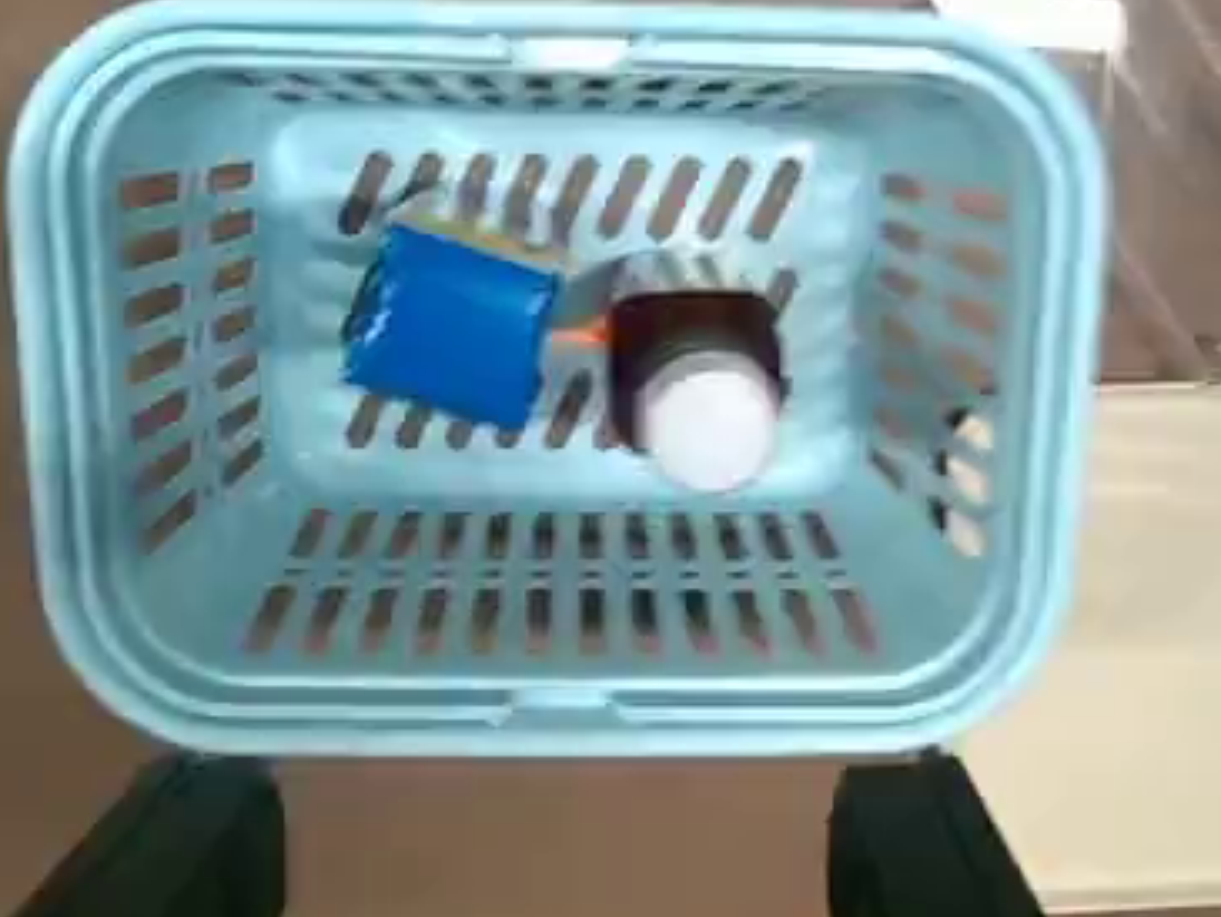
the shopping basket physical width: 13 inches
the Oriental Leaf near [704, 396] / the shopping basket near [95, 537] distance: 8 inches
the Oriental Leaf depth from viewpoint: 15 inches
